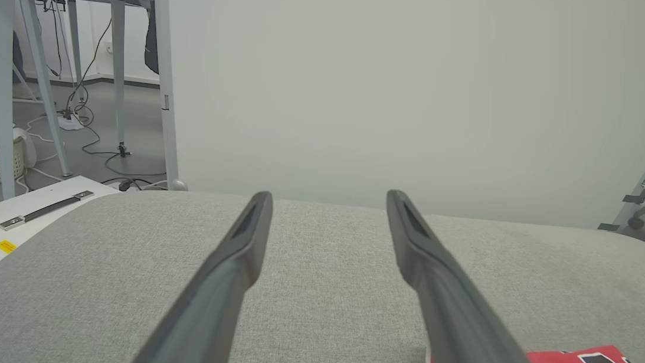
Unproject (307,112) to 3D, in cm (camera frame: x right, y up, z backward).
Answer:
(-3.1, 14.4, -59.7)

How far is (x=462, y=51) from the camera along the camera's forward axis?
54.2 cm

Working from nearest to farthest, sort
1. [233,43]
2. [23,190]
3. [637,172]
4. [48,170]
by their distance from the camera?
[233,43] → [637,172] → [23,190] → [48,170]

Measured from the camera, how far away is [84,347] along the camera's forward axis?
0.667 feet

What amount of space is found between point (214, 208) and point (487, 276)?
14.12 inches

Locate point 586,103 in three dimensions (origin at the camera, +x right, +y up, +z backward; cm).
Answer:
(54.2, 16.0, -57.7)

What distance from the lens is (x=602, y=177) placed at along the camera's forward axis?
647mm

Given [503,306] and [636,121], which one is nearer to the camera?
[503,306]

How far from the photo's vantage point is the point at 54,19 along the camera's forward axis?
1.540 meters

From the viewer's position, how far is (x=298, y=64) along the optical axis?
0.557 m

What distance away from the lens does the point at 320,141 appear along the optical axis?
2.046 ft

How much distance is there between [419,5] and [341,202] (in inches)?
16.73

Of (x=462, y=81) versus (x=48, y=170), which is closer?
(x=462, y=81)

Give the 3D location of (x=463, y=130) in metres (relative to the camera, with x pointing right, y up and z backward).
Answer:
(0.296, 0.107, -0.607)

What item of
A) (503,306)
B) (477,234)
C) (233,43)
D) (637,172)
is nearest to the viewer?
(503,306)

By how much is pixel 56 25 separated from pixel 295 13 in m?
1.940

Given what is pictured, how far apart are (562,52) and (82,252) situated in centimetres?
82.1

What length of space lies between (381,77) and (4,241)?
0.782 meters

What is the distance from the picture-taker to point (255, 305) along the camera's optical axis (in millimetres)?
258

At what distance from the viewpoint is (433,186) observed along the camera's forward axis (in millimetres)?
664

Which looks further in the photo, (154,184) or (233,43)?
(154,184)

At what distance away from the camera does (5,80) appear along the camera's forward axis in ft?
2.172

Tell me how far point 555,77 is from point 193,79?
2.362ft
